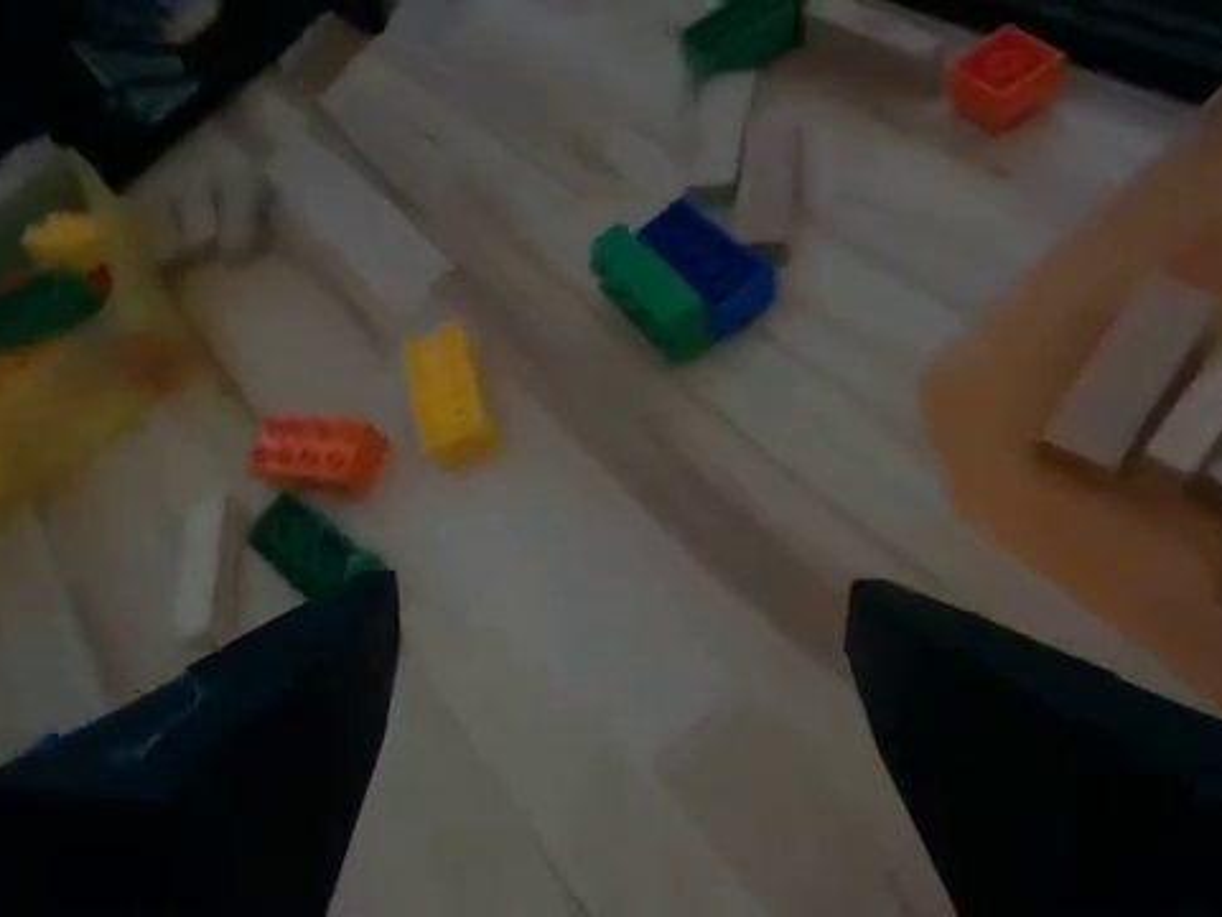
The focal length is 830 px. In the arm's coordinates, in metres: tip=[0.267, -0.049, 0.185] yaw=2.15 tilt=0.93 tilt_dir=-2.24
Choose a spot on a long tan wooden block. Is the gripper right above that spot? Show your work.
Long tan wooden block: at (1149, 342)
Spot straight below the gripper: (821, 792)
Offset right in the image ≈ 0.131 m
Offset up in the image ≈ 0.138 m
Image right, in the arm's axes = (cos(yaw), sin(yaw)) = (cos(2.15), sin(2.15)) = (-0.547, 0.837)
Image up, in the arm's axes = (-sin(yaw), cos(yaw)) = (-0.837, -0.547)
Move = offset right × image right + offset up × image up = 0.131 × (-0.547, 0.837) + 0.138 × (-0.837, -0.547) = (-0.187, 0.034) m
New position = tip + move = (0.267, -0.049) + (-0.187, 0.034) = (0.080, -0.015) m
Distance to move = √((-0.187)² + 0.034²) = 0.190 m
Lined up (within 0.02 m)? 0.190 ≥ 0.02, so no
